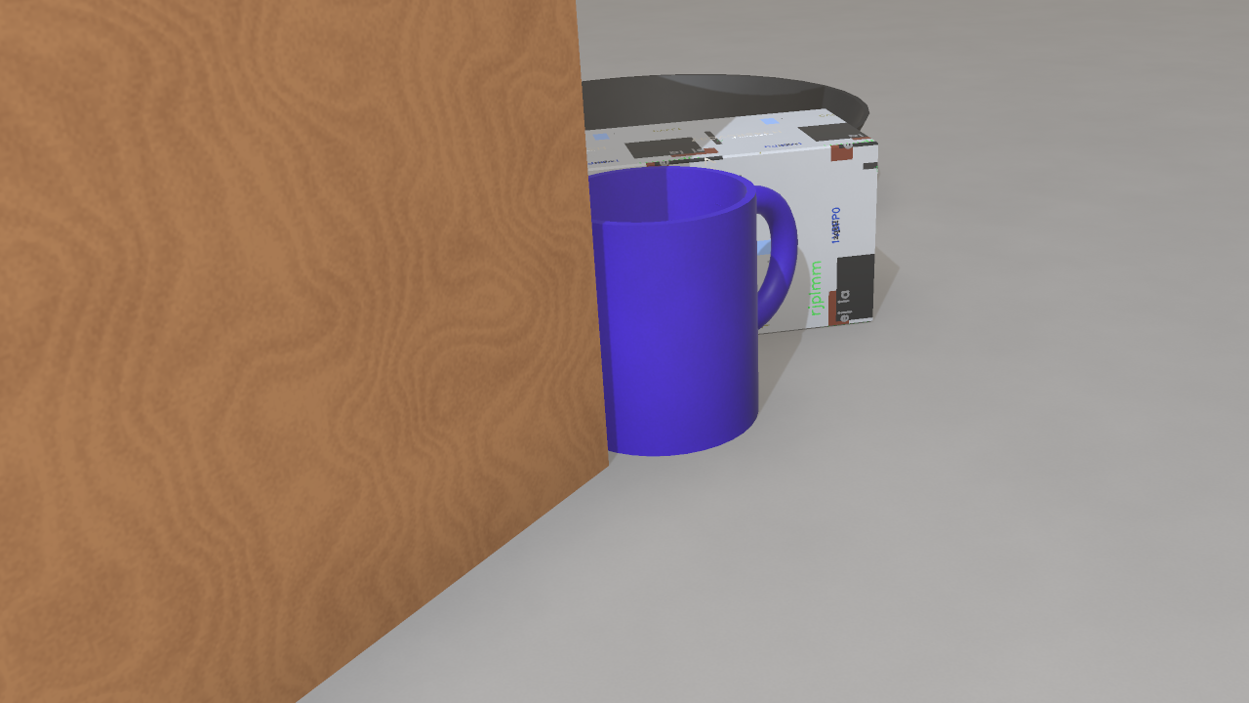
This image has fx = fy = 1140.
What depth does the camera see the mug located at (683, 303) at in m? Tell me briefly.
The mug located at (683, 303) sits about 0.351 metres away.
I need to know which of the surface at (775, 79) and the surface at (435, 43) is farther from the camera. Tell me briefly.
The surface at (775, 79) is farther.
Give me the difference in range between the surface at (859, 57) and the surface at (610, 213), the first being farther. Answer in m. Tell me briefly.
0.609 metres behind.
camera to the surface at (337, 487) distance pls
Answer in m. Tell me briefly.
Around 0.270 metres.
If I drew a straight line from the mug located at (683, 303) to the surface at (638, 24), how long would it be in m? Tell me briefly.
About 0.984 metres apart.
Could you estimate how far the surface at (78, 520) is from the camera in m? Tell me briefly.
I'd say 0.216 metres.
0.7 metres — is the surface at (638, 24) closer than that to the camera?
no
